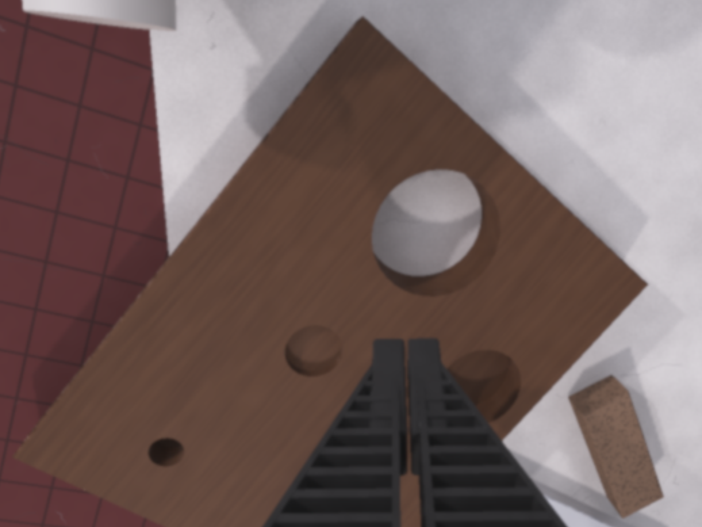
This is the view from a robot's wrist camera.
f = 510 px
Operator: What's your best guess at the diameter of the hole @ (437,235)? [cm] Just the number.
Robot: 4.2
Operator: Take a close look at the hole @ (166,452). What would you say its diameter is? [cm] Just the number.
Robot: 1.1
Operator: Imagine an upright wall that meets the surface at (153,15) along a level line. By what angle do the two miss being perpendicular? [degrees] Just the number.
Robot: 57
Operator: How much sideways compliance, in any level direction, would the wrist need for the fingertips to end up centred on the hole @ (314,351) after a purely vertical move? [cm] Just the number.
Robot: 2.7
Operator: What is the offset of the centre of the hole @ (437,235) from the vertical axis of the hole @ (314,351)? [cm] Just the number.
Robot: 5.5
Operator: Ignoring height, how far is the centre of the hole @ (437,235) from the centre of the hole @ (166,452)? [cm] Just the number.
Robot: 11.4
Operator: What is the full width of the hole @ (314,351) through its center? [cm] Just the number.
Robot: 1.9
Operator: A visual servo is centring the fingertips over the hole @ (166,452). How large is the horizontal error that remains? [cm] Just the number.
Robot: 8.6
